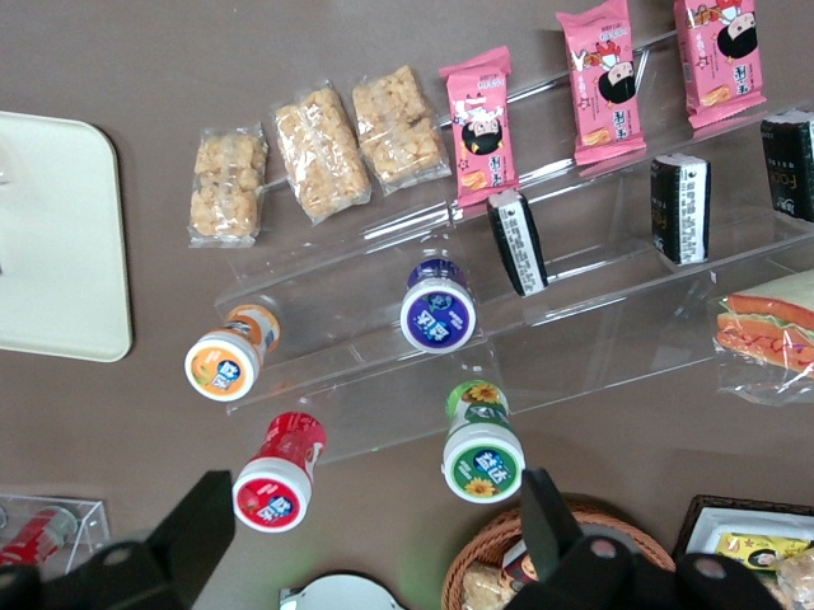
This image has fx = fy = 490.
vertical offset, wrist-cam image, gripper line to the red bottle near (280, 477)
I need it in centimeters. Roughly is fine. Digits only. Use signs: + is up.
=> -9
How far forward, along the gripper's axis, is the orange bottle near (229, 355) from the tips of the jaws (centimeters)? Roughly is fine. Digits only.
=> 22
Is it a move to the right to line the TCP up with the red bottle near (280, 477)? Return a boolean.
=> False
Robot, how far forward along the gripper's axis is the red bottle near (280, 477) from your fingertips (centimeters)? Roughly is fine. Digits only.
=> 17
Is the gripper more to the left than the orange bottle near (229, 355) is? Return a boolean.
=> False
Lining up with the blue bottle near (438, 308) — what's the left/right and up/down move for the gripper (centimeters)? Roughly is fine. Digits only. Count left and up as positive.
=> (-3, 3)
Would the hand remain short of the blue bottle near (438, 308) following a 9 centimetres forward move along its axis? Return a boolean.
=> True
